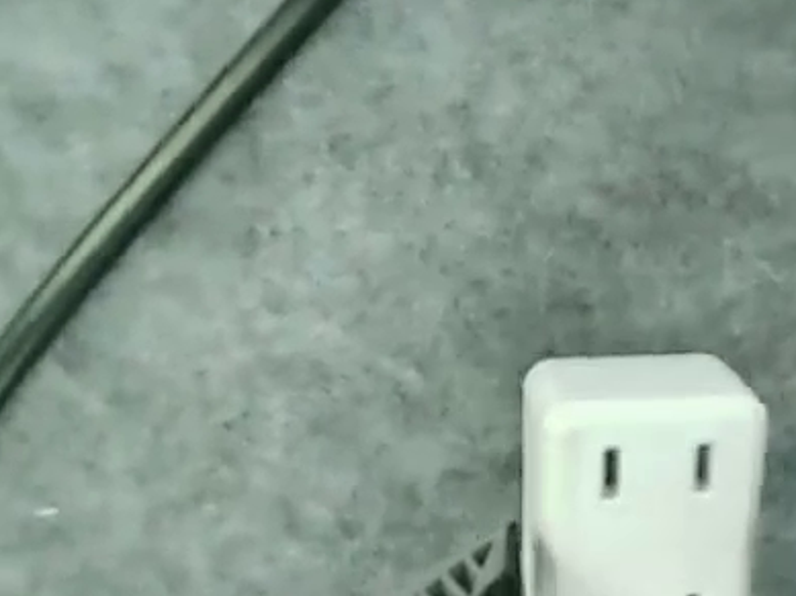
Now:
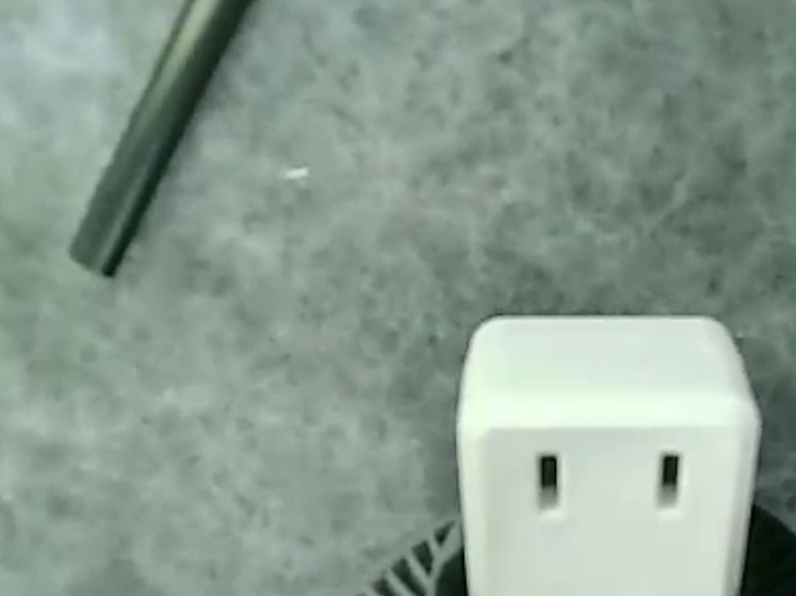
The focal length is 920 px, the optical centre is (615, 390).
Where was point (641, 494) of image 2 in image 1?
moved
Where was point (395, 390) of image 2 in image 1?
out of view
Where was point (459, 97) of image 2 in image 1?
[184, 457]
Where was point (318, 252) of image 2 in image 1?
[56, 575]
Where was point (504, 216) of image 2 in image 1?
[220, 545]
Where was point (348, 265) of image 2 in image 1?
[83, 585]
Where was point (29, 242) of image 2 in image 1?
out of view
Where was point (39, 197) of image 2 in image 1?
out of view
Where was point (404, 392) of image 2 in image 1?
out of view
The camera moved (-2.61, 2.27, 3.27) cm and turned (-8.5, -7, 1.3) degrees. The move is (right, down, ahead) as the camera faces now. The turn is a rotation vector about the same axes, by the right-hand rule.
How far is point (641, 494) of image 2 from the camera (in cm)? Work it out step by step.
Same point in image 1: it moved, so can't triangulate
Depth ≈ 9.2 cm
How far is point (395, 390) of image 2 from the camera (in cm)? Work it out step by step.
Same point in image 1: out of view, so can't triangulate
Depth ≈ 11.0 cm
